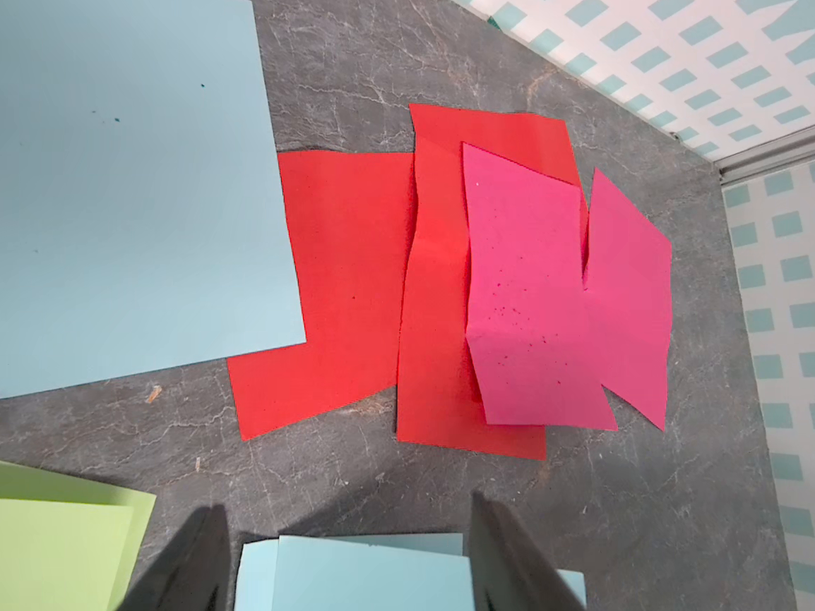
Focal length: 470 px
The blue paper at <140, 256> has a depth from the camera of 0.240 meters.
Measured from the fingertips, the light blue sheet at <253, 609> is 0.178 meters away.
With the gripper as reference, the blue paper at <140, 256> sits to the left.
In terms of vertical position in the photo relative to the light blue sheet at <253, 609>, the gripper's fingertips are further up.
